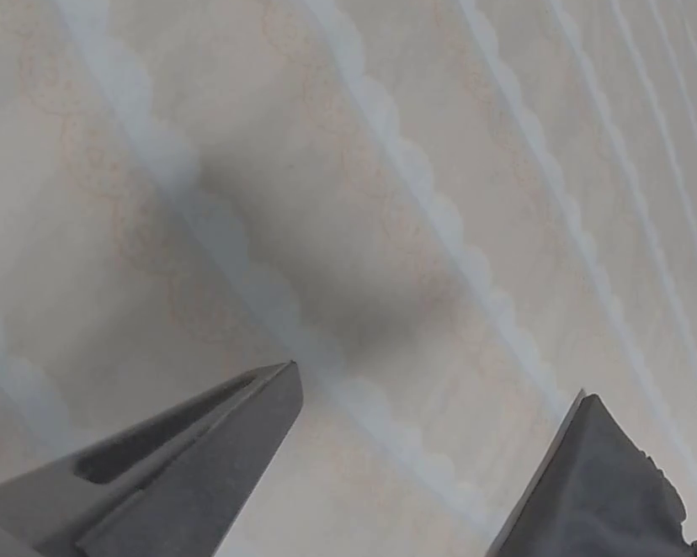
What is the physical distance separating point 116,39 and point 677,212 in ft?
1.286

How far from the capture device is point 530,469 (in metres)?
0.231

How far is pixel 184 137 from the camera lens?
0.138 meters

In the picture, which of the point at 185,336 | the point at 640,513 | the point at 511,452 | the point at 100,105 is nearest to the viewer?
the point at 100,105

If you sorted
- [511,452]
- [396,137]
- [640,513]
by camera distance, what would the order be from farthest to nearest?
1. [640,513]
2. [511,452]
3. [396,137]

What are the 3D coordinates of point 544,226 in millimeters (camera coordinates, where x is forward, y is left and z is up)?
(217, -103, 25)

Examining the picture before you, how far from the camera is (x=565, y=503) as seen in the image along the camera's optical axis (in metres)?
0.223

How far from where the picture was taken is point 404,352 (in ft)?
0.608

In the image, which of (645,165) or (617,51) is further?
(645,165)

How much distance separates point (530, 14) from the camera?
196 millimetres

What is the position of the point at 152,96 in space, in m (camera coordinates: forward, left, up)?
(0.131, 0.064, 0.053)

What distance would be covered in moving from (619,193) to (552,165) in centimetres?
7.7

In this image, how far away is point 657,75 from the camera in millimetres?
269

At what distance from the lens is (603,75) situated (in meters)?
0.233

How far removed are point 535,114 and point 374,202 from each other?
111 mm

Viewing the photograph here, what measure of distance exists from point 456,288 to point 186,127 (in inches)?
4.97

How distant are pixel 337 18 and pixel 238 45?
0.136 feet

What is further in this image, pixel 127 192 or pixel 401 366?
pixel 401 366

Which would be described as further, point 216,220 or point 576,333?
point 576,333

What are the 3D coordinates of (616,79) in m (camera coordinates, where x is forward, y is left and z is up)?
(0.240, -0.181, 0.134)

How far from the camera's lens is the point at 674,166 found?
0.952 feet

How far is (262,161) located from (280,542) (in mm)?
140

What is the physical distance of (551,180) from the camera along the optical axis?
0.217 meters
